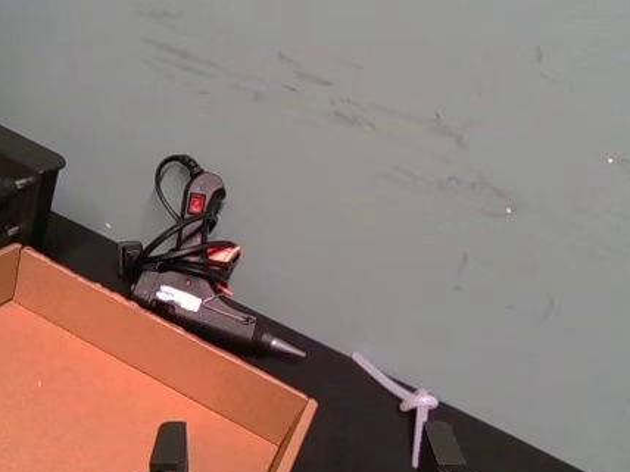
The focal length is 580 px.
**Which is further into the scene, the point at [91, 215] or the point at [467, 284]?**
the point at [91, 215]

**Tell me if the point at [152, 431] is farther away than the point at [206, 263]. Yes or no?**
no

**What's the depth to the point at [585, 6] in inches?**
about 12.9 in

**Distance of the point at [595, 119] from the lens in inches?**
about 13.5 in

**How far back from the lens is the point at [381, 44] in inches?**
about 14.3 in

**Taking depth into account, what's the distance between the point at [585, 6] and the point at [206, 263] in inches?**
about 10.5 in

